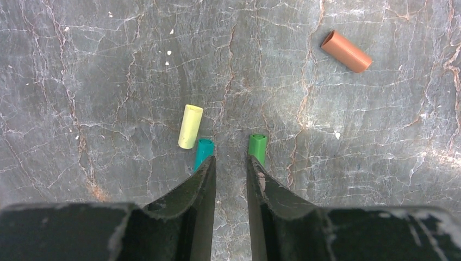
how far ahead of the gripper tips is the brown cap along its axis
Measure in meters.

0.049

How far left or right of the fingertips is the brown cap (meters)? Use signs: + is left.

-0.068

